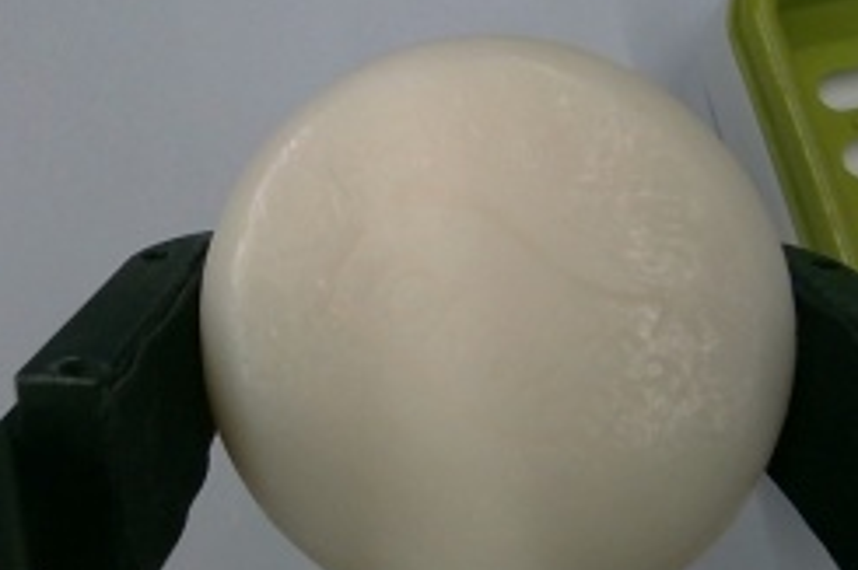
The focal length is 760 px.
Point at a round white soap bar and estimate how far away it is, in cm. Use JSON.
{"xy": [499, 316], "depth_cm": 7.1}
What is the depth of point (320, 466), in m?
0.073
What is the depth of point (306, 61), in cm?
19.8
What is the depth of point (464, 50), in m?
0.078
